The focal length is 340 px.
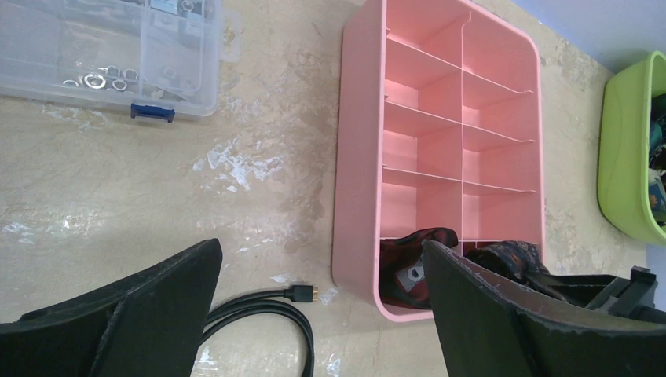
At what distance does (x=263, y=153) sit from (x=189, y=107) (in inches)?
3.22

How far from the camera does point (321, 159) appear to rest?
0.338 m

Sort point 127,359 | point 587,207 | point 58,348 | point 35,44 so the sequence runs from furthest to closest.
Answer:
1. point 587,207
2. point 35,44
3. point 127,359
4. point 58,348

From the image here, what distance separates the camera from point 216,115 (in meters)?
0.289

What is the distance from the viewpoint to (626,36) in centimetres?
60.9

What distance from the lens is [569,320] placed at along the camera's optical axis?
65mm

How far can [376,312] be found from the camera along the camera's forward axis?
357 mm

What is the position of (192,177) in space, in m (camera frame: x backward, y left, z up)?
(-0.275, 0.118, 0.010)

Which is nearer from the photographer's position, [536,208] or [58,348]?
[58,348]

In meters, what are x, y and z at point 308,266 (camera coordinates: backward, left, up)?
(-0.321, 0.027, -0.073)

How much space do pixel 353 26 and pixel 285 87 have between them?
0.302 feet

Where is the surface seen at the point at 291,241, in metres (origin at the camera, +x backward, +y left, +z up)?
(-0.314, 0.042, -0.048)

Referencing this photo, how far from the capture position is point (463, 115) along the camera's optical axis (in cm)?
43.2

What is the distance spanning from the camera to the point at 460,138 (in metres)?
0.352

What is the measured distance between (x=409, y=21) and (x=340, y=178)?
0.624ft

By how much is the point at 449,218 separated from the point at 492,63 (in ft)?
0.695

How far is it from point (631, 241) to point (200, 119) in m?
0.844

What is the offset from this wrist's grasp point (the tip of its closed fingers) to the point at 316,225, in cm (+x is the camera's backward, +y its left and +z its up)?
(-18.0, 1.3, -1.0)

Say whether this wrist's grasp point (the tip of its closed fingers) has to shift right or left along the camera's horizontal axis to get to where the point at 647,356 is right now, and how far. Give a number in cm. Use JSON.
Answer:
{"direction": "right", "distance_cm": 5.0}

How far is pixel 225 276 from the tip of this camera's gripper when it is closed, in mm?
165

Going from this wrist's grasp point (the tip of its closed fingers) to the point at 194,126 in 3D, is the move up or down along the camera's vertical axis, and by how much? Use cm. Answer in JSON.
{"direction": "up", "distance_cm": 7.6}

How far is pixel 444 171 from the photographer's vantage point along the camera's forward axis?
1.199 feet

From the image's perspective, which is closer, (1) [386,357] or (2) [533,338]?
(2) [533,338]

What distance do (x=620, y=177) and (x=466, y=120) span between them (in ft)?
1.226

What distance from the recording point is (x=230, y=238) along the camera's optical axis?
0.941 ft

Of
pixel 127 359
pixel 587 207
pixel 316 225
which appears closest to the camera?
pixel 127 359
